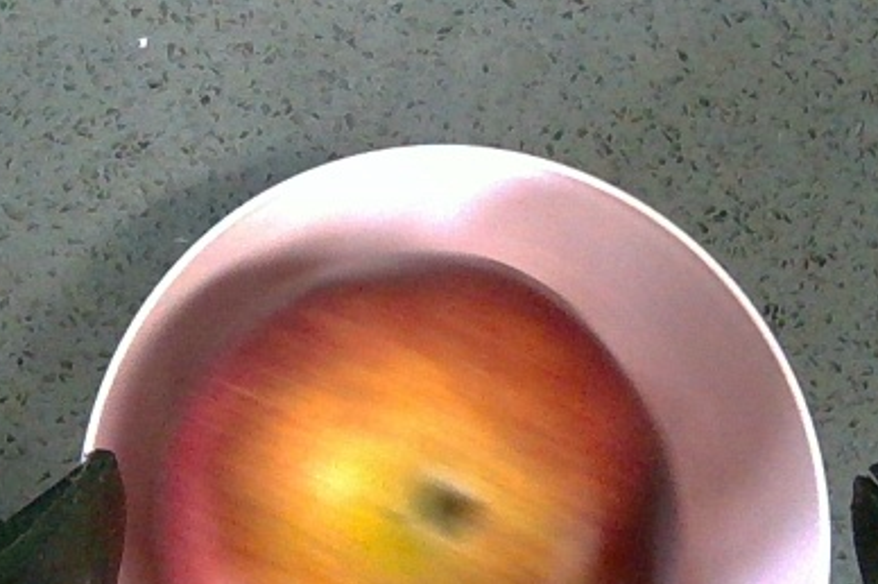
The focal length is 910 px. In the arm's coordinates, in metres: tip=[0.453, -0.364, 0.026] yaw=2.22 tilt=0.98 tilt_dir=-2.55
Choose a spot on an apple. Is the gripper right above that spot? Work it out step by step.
Apple: at (415, 467)
Where the gripper would land: (463, 506)
Error right in the image: about -0.006 m
Error up in the image: about 0.005 m
Image right, in the arm's axes = (cos(yaw), sin(yaw)) = (cos(2.22), sin(2.22)) = (-0.605, 0.797)
Image up, in the arm's axes = (-sin(yaw), cos(yaw)) = (-0.797, -0.605)
Move = error right * image right + error up * image up = -0.006 * (-0.605, 0.797) + 0.005 * (-0.797, -0.605) = (0.000, -0.008) m
Goal = tip + move = (0.453, -0.364) + (0.000, -0.008) = (0.453, -0.372) m
Length of the move = sqrt(0.000^2 + (-0.008)^2) = 0.008 m
Lined up (within 0.02 m)? 0.008 < 0.02, so yes
